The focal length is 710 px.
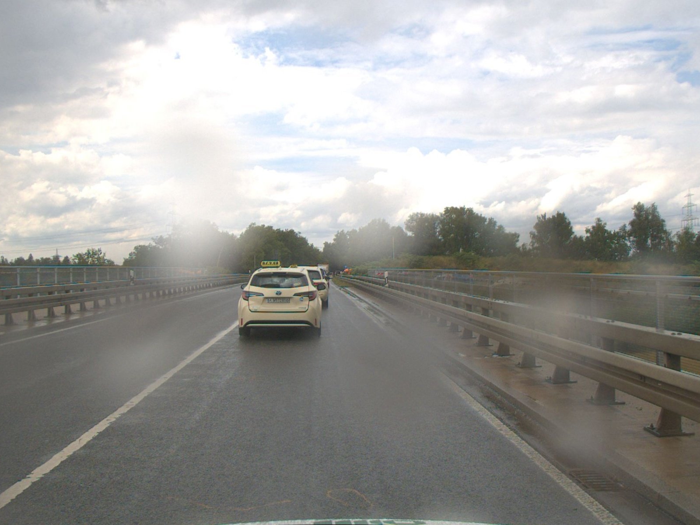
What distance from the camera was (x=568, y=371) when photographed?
873 centimetres

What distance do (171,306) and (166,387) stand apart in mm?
17841

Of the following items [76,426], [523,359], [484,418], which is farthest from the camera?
[523,359]

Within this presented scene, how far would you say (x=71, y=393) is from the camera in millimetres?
8219

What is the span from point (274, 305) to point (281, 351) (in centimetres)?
177

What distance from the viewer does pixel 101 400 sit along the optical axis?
25.8ft

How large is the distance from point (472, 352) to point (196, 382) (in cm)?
480

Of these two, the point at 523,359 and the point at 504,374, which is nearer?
the point at 504,374

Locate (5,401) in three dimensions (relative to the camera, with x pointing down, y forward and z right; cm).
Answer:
(148, 781, -385)

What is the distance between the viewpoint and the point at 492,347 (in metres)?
12.3

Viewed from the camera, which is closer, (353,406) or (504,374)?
(353,406)

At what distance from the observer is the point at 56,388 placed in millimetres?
8641

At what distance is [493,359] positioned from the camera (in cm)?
1092

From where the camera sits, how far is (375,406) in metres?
7.64

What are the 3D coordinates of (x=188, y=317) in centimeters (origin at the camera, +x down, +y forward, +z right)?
(153, 2052, -472)

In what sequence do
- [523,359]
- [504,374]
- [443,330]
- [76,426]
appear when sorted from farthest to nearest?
[443,330], [523,359], [504,374], [76,426]

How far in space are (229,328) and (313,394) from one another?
29.4ft

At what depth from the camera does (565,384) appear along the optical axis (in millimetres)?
8513

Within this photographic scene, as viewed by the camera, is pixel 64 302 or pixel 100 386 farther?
pixel 64 302

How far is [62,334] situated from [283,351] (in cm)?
556

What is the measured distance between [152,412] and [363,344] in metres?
6.80

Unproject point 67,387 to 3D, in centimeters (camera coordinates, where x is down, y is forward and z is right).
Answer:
(147, 863, -348)

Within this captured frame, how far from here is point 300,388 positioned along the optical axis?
344 inches
